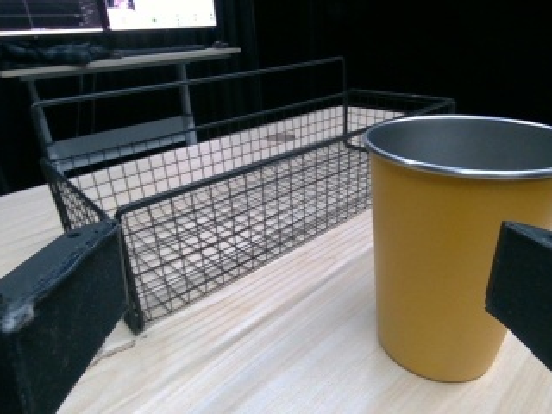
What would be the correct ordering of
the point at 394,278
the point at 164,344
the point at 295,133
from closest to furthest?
the point at 394,278, the point at 164,344, the point at 295,133

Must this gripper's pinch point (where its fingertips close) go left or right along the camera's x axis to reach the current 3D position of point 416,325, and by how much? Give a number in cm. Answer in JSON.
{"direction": "right", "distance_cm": 5.5}

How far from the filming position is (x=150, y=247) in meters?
0.308

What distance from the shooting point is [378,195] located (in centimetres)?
16.2

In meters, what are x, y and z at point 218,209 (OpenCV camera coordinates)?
(-0.057, 0.003, 0.367)

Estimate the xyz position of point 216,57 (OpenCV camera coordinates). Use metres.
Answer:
(-0.283, -0.709, 1.773)

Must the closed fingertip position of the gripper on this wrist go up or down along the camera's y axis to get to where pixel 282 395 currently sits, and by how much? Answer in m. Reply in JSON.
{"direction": "down", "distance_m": 0.084}

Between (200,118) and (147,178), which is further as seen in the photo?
(200,118)

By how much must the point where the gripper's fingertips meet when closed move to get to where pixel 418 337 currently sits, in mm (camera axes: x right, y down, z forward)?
(57, 53, 59)

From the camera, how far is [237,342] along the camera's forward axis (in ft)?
0.696

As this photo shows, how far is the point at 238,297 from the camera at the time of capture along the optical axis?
24.8 cm

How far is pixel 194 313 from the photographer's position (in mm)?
237

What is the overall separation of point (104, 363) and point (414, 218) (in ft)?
0.588

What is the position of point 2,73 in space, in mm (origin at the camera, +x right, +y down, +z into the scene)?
(-944, -461, 1273)

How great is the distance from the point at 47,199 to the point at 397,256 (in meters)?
0.410

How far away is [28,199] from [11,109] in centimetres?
161.3

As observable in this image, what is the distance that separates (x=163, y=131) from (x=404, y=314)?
2.123 meters

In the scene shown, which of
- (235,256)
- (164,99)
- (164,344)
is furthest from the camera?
(164,99)

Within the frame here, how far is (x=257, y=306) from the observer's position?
0.784 ft

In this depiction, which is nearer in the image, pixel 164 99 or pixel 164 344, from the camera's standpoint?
pixel 164 344

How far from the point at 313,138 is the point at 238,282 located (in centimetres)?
36.4

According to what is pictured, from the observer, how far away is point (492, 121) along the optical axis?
0.186 metres

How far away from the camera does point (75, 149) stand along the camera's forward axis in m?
1.884

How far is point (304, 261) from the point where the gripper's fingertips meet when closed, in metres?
0.171

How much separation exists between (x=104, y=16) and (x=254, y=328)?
6.569 ft

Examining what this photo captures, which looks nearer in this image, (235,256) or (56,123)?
(235,256)

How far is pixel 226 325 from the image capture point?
226 millimetres
